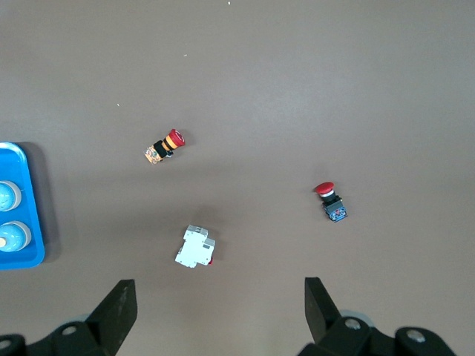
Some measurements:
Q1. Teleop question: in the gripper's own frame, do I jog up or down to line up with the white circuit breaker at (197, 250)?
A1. down

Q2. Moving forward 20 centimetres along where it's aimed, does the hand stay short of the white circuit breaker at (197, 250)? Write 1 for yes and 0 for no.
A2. 1

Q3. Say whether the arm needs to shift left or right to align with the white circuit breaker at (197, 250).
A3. left

